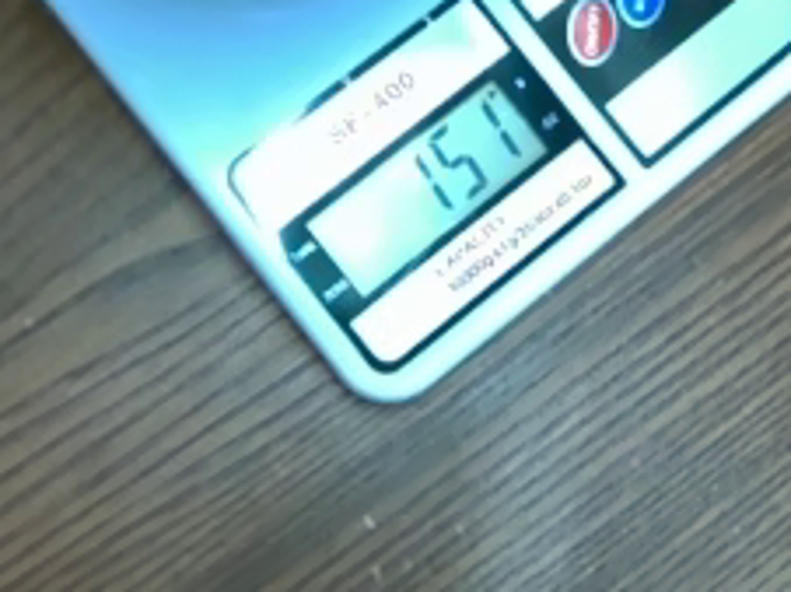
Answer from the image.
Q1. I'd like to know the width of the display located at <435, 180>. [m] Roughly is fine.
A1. 0.02 meters.

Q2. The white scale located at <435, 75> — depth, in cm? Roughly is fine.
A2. 25 centimeters.

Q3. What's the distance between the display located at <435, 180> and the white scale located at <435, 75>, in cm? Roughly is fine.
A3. 2 centimeters.

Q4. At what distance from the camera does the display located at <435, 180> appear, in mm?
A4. 244 millimeters.

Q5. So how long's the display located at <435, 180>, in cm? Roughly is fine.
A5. 5 centimeters.

